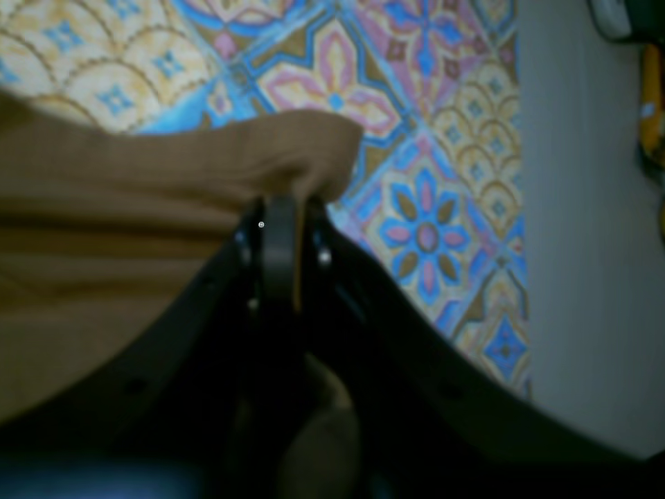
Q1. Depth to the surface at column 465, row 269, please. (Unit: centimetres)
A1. Around 23.7 centimeters.

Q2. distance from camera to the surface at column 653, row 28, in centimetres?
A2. Around 35.1 centimeters.

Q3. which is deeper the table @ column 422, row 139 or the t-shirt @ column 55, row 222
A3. The table.

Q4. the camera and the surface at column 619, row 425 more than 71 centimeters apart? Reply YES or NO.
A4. NO.

